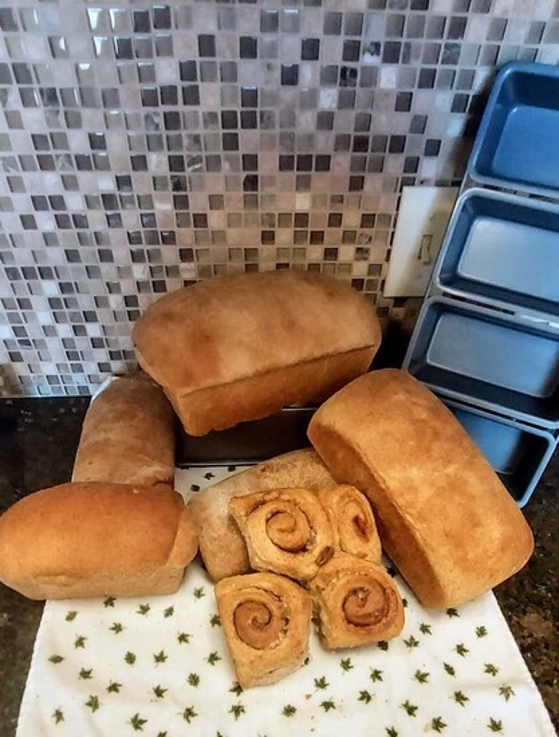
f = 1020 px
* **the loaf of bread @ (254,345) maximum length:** 21.0 centimetres
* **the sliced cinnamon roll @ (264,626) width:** 7.1 centimetres
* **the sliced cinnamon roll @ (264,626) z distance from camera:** 82.0 centimetres
